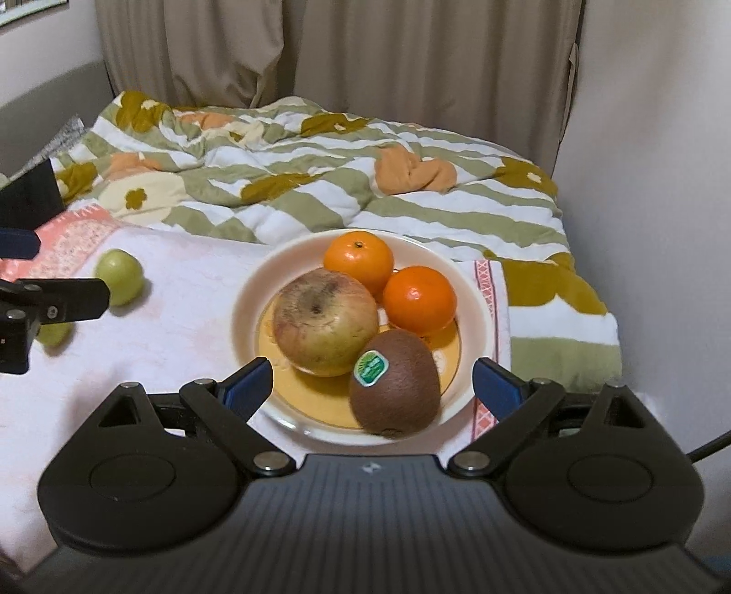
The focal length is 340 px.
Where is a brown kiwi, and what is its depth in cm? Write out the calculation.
Location: (396, 389)
Edges: (350, 383), (440, 383)
Size in pixels = 440 - 350 = 90 px
Actual size ~ 5.0 cm
Depth = focal length * actual size / size in pixels = 340 * 5.0 / 90 = 18.9 cm
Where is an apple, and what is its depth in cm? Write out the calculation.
Location: (325, 322)
Edges: (291, 364), (352, 277)
Size in pixels = sqrt((352 - 291)**2 + (364 - 277)**2) = 106 px
Actual size ~ 6.8 cm
Depth = focal length * actual size / size in pixels = 340 * 6.8 / 106 = 21.8 cm
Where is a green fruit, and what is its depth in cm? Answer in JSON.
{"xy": [119, 276], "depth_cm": 25.2}
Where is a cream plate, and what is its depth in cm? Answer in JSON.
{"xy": [475, 292], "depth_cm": 27.1}
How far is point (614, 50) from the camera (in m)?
0.611
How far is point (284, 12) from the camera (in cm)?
97.1
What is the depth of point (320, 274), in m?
0.226
